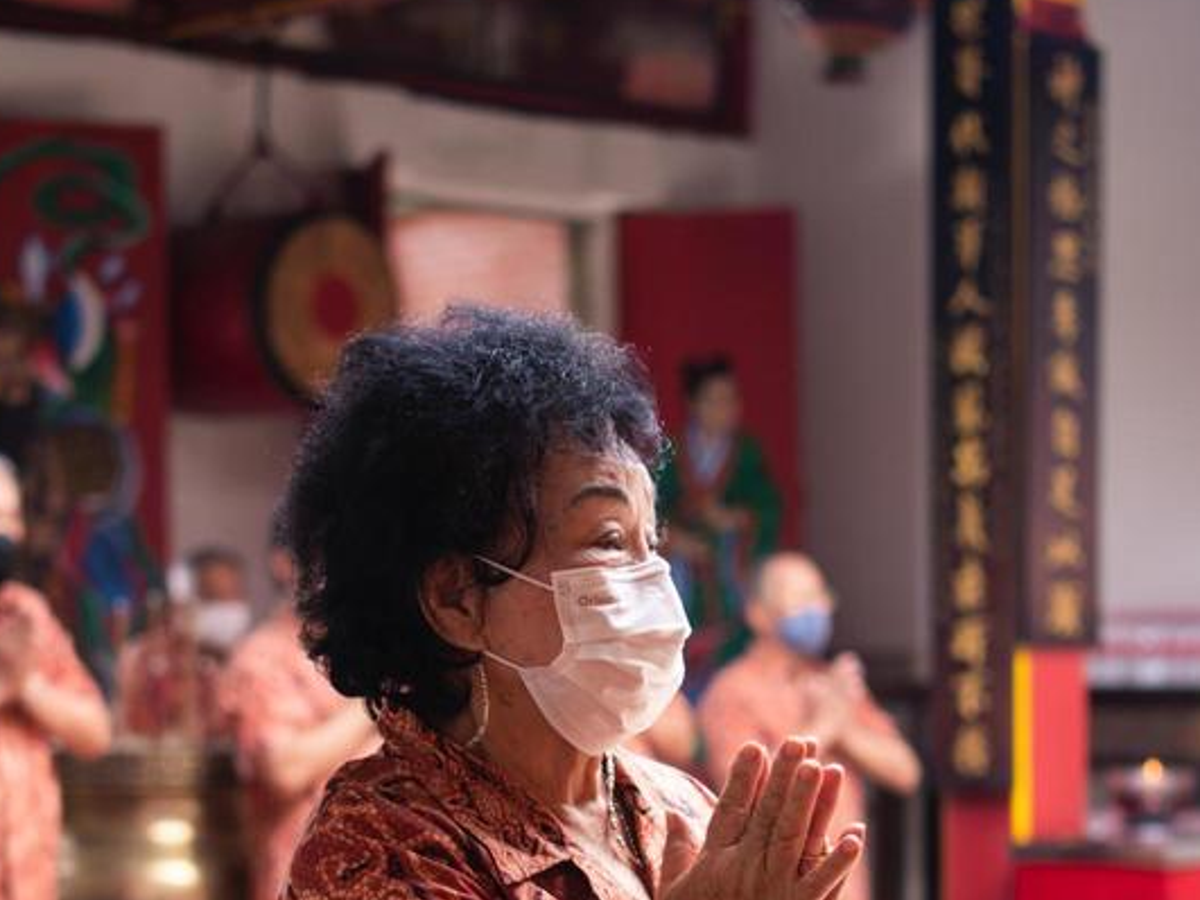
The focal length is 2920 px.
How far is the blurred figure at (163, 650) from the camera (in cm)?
562.1
